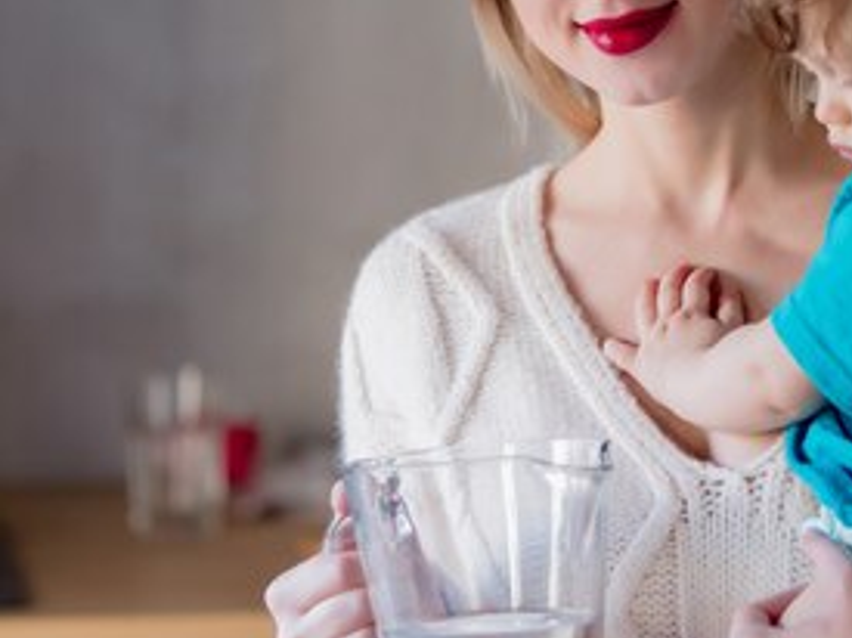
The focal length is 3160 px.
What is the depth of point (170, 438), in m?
3.000
